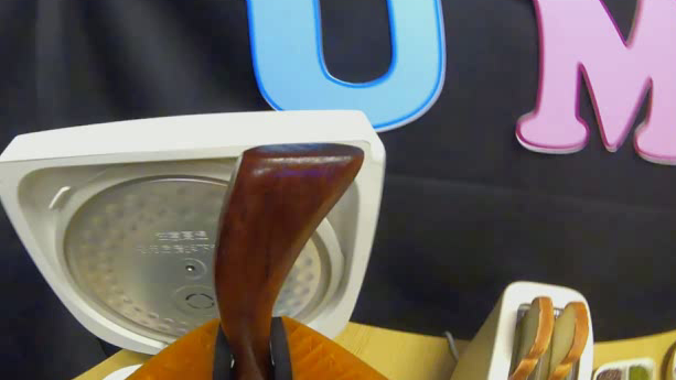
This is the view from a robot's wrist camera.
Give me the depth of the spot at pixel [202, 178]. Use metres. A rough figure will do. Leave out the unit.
0.17
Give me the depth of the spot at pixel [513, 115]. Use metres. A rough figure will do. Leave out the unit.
0.46
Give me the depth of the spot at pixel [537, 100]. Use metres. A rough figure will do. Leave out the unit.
0.44
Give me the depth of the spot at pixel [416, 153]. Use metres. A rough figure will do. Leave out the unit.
0.51
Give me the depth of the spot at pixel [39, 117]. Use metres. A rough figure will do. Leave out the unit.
0.45
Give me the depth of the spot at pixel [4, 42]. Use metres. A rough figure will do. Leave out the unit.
0.38
